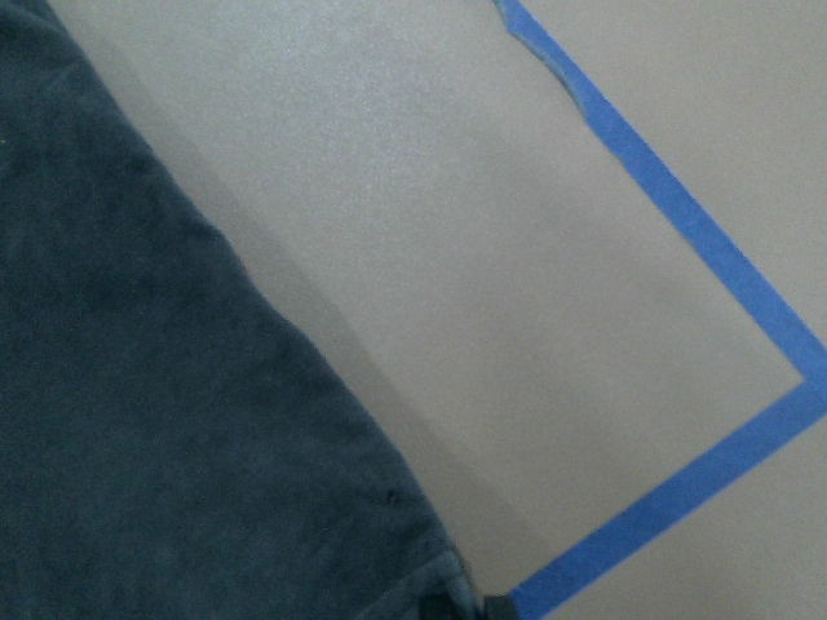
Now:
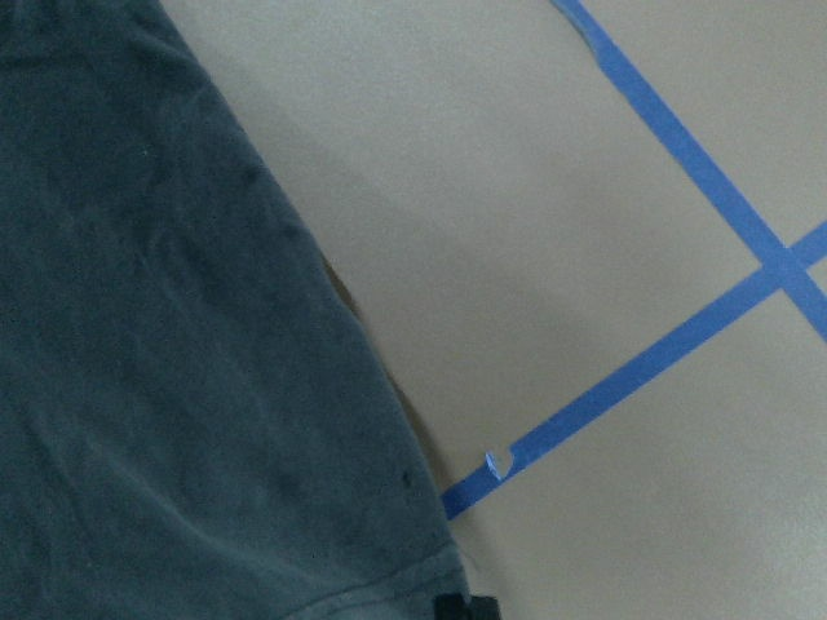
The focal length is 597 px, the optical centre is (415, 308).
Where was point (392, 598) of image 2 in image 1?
out of view
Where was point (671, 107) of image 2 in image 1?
[675, 173]
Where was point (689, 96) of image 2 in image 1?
[697, 161]
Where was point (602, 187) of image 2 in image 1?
[591, 266]
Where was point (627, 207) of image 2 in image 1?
[622, 292]
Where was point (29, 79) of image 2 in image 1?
out of view
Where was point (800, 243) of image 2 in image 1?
out of view
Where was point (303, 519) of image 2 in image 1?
out of view
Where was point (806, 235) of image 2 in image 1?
out of view
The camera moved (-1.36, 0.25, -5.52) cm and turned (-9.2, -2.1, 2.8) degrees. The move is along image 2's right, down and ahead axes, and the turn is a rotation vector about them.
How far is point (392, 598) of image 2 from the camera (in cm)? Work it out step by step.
Same point in image 1: out of view, so can't triangulate
Depth by eye ≈ 20.1 cm
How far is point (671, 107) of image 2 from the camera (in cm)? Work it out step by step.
Same point in image 1: (675, 173)
Lens distortion: small
With the camera's turn undone = (675, 173) rotated by (9.2, 2.1, -2.8) degrees = (707, 50)
Parallax in y = 50 − 107 = -57 px
Pixels from centre = 50 − 308 = -258 px
Depth = (focal length × move down − pixels from centre × move ahead) ÷ parallax = (597 × 0.25 − (-258) × (-5.52)) ÷ (-57) = (149.25 − 1424.16) ÷ (-57) = -1274.91 ÷ (-57) = 22.4 cm
